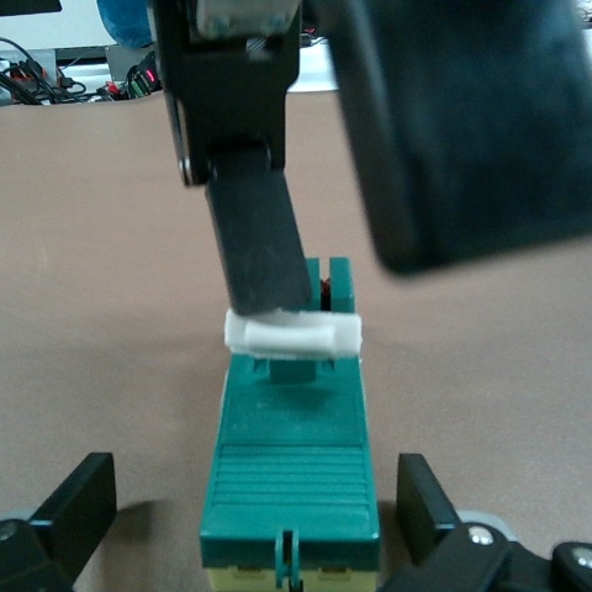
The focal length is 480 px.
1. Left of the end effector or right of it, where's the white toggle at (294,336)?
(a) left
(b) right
b
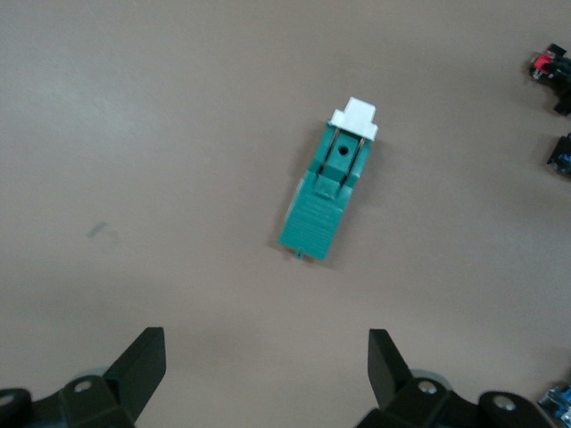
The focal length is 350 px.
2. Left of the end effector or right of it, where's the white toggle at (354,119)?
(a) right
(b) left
a
